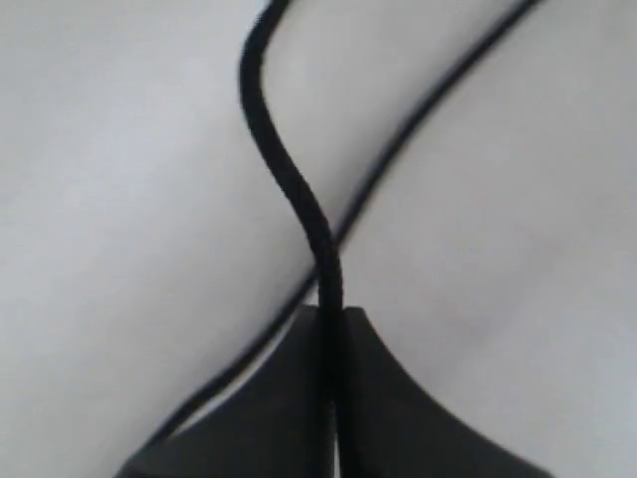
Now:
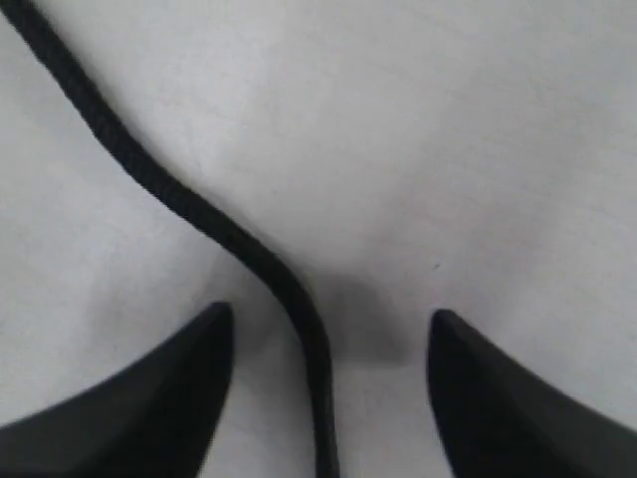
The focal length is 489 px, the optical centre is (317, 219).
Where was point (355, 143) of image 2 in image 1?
[615, 279]
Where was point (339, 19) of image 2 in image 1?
[628, 222]
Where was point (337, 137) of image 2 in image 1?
[609, 274]
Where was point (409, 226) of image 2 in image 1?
[624, 323]
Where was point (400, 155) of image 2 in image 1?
[632, 289]
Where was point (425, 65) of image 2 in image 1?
out of view
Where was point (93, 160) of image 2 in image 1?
[501, 259]
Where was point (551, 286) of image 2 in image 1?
out of view
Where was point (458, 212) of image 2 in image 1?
out of view
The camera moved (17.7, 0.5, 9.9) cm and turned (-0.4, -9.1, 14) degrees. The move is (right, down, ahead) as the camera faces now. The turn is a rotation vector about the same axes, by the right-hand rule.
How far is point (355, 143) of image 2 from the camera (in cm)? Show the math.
Same point in image 1: (615, 279)
Lens distortion: small
Without the rotation = (615, 279) rotated by (0.4, 9.1, -14) degrees = (740, 190)
Disparity in x = 740 - 355 = 385 px
Pixels from centre = 740 - 317 = 423 px
Depth = (focal length × move right - pixels from centre × move ahead) / disparity = (489 × 17.7 - 423 × 9.9) / 385 = (8655.3 - 4187.7) / 385 = 4467.6 / 385 = 11.6 cm
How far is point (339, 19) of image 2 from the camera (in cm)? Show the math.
Same point in image 1: (628, 222)
Lens distortion: small
Without the rotation = (628, 222) rotated by (0.4, 9.1, -14) degrees = (739, 124)
Disparity in x = 739 - 339 = 400 px
Pixels from centre = 739 - 317 = 422 px
Depth = (focal length × move right - pixels from centre × move ahead) / disparity = (489 × 17.7 - 422 × 9.9) / 400 = (8655.3 - 4177.8) / 400 = 4477.5 / 400 = 11.2 cm
